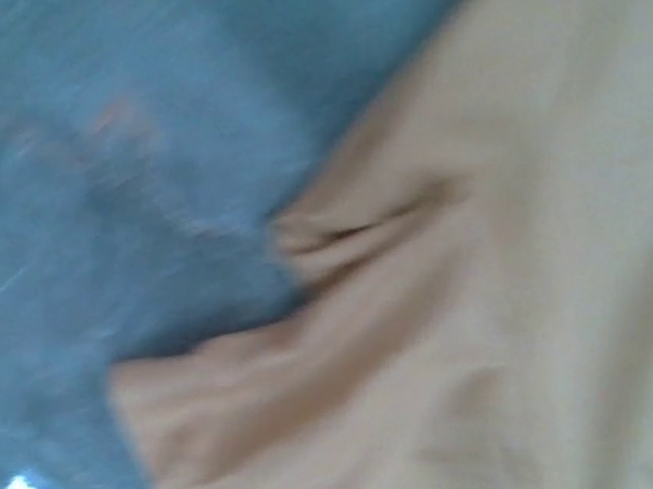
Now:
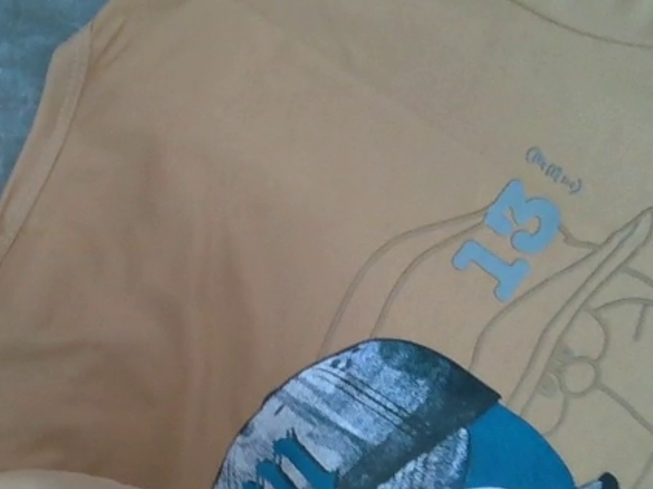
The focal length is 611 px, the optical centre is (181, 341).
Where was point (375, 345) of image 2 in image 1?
out of view
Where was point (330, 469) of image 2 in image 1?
out of view
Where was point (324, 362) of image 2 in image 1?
out of view
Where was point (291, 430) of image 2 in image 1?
out of view
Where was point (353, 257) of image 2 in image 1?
out of view
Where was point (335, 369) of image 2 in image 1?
out of view
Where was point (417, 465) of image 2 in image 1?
out of view
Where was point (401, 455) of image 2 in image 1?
out of view
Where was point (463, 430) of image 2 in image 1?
out of view
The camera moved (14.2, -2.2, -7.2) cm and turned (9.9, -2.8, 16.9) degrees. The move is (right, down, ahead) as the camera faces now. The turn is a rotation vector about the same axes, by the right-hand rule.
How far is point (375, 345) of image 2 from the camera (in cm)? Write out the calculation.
In image 1: out of view, so can't triangulate
Estimated depth: about 24.5 cm
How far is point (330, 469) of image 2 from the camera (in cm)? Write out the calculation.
In image 1: out of view, so can't triangulate
Estimated depth: about 24.6 cm
